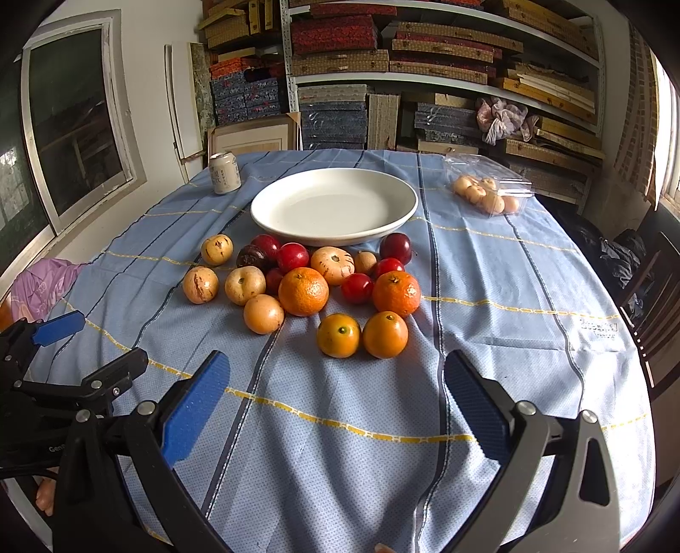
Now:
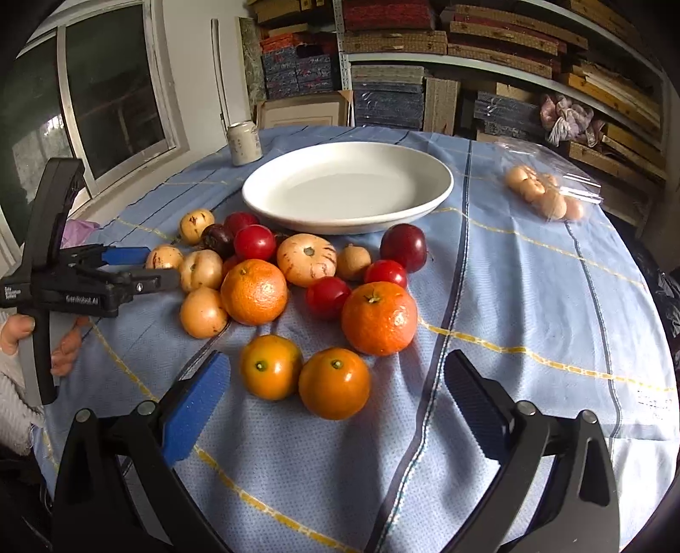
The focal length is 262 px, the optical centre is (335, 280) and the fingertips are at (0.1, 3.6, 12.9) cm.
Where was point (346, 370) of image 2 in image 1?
[395, 321]
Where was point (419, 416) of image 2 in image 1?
[436, 347]
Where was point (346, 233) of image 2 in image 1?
[349, 244]
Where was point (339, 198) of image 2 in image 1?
[331, 217]
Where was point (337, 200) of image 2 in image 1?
[331, 220]
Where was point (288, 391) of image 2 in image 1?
[356, 347]
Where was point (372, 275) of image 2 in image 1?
[382, 269]
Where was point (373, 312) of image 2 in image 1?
[397, 287]
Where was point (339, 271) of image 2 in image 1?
[357, 270]
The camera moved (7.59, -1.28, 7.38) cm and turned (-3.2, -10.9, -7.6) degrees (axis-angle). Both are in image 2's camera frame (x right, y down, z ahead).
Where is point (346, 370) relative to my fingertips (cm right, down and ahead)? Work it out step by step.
In image 1: (395, 321)
Lens distortion: small
Corrected for the turn = (395, 321) rotated by (3.2, 10.9, 7.6) degrees = (444, 320)
Shift in x = 444 − 346 = 98 px
Pixels from centre = 444 − 335 = 109 px
Depth = (focal length × move right − pixels from centre × move ahead) / shift = (262 × 7.59 − 109 × 7.38) / 98 = (1988.58 − 804.42) / 98 = 1184.16 / 98 = 12.1 cm
Right of the camera ≈ 0.5 cm
Down from the camera ≈ 4.4 cm
From the fingertips = (right, down, depth) − fingertips = (0.5, 4.4, 12.1) − (0.1, 3.6, 12.9) = (0.4, 0.8, -0.8) cm
If I closed now, would that point be between the fingertips? yes
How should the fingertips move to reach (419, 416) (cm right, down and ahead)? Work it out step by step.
In image 1: (436, 347)
Lens distortion: large, but it mostly cancels out here
Corrected for the turn = (436, 347) rotated by (3.2, 10.9, 7.6) degrees = (486, 354)
Shift in x = 486 − 419 = 67 px
Pixels from centre = 486 − 335 = 151 px
Depth = (focal length × move right − pixels from centre × move ahead) / shift = (262 × 7.59 − 151 × 7.38) / 67 = (1988.58 − 1114.38) / 67 = 874.2 / 67 = 13.0 cm
Right of the camera ≈ 4.8 cm
Down from the camera ≈ 7.8 cm
From the fingertips = (right, down, depth) − fingertips = (4.8, 7.8, 13.0) − (0.1, 3.6, 12.9) = (4.7, 4.2, 0.1) cm
If I closed now, would that point be between the fingertips? no
